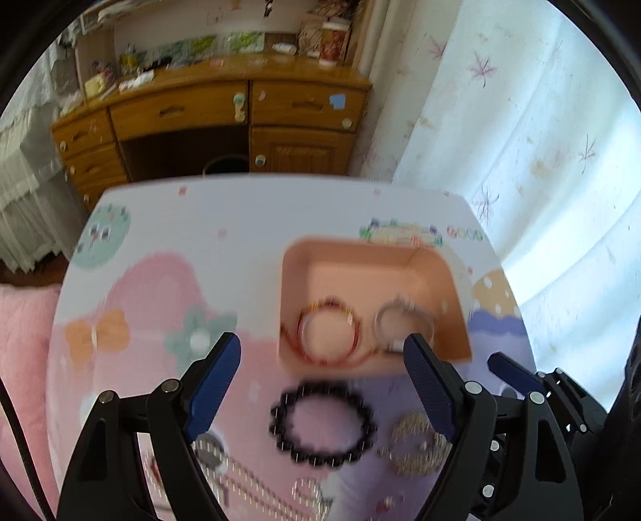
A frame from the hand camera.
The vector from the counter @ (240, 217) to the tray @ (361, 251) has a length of 15.7 centimeters.
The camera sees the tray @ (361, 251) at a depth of 25.3 centimeters.
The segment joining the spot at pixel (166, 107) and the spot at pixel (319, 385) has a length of 81.2 centimeters.
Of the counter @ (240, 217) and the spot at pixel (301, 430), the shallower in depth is the spot at pixel (301, 430).
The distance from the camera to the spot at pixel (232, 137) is 77.6 centimeters.
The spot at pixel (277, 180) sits 34.3 centimeters from the camera.
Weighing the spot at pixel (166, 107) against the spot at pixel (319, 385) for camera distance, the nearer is the spot at pixel (319, 385).
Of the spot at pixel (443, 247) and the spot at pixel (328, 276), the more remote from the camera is the spot at pixel (443, 247).
